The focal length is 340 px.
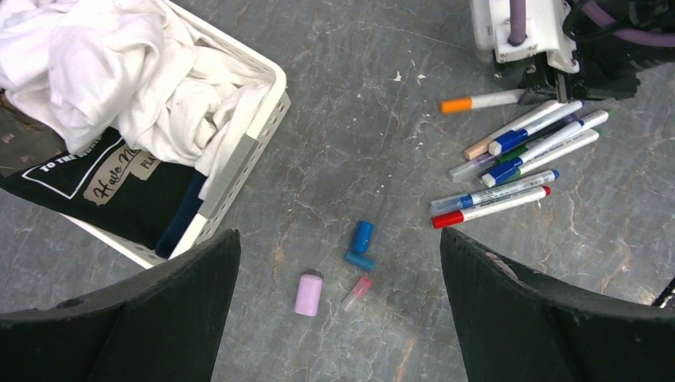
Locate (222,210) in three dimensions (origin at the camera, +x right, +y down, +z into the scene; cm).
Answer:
(-12.4, 1.9, 35.5)

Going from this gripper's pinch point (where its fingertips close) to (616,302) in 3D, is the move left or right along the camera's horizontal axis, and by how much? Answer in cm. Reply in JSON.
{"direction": "right", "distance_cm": 6.1}

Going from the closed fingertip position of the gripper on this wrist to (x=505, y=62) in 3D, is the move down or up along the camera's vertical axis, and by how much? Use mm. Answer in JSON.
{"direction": "up", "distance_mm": 99}

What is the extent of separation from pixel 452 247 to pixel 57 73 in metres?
0.307

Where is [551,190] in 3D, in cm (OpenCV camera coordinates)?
(21.7, -0.2, 35.6)

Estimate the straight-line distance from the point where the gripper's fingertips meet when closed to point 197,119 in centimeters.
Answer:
19.6

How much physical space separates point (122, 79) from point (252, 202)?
0.553 ft

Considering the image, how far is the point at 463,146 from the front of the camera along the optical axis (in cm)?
36.3

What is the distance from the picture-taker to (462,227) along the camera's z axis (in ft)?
1.183

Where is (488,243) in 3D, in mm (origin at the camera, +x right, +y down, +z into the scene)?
(152, 54, 359)

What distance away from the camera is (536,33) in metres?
0.196

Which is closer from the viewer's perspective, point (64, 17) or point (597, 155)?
point (64, 17)

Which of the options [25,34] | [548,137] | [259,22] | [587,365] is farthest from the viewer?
[259,22]

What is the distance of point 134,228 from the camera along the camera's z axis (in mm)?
309

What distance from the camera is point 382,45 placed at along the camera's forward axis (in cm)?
37.1

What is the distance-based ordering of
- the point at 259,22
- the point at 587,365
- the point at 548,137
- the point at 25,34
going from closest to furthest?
the point at 587,365 < the point at 25,34 < the point at 548,137 < the point at 259,22

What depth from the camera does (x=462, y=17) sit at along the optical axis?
0.367 m

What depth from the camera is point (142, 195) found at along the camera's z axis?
307mm

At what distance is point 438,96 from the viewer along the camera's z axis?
1.200 ft

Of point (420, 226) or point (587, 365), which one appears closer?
point (587, 365)

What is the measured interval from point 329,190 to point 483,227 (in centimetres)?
16.6

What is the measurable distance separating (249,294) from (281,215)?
9.3cm

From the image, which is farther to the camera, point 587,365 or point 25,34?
point 25,34

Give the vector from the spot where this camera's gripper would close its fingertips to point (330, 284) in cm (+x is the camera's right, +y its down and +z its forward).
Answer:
(-1.1, 8.0, 21.8)

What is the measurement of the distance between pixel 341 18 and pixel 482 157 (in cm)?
21.3

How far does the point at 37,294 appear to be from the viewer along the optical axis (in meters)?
0.386

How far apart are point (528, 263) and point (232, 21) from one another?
0.414 meters
